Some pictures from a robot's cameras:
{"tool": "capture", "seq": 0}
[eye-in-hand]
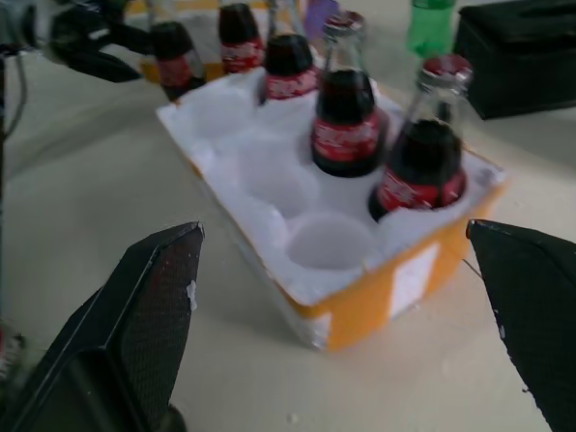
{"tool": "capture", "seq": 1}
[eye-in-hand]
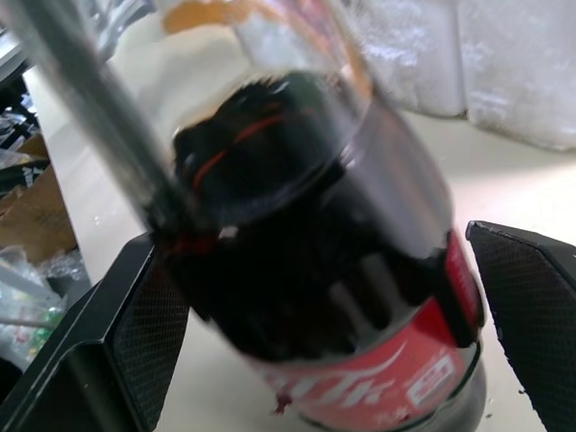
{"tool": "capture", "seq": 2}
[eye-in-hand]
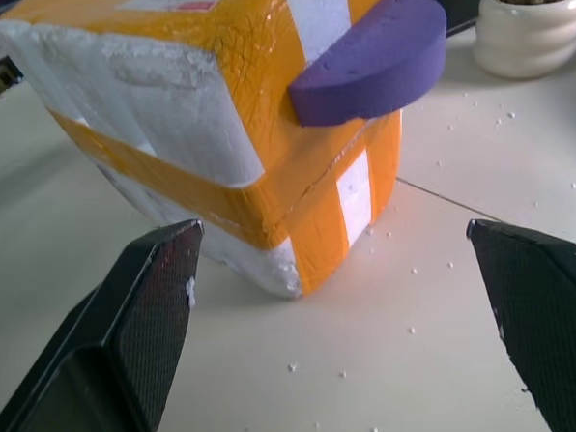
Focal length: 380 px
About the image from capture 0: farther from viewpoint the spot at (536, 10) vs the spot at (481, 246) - The spot at (536, 10)
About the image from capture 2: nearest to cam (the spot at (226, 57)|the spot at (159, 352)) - The spot at (159, 352)
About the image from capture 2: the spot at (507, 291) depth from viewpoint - 3 in
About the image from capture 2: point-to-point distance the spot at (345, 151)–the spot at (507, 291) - 6 in
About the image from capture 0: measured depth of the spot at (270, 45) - 13 in
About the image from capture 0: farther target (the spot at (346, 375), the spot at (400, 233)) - The spot at (346, 375)
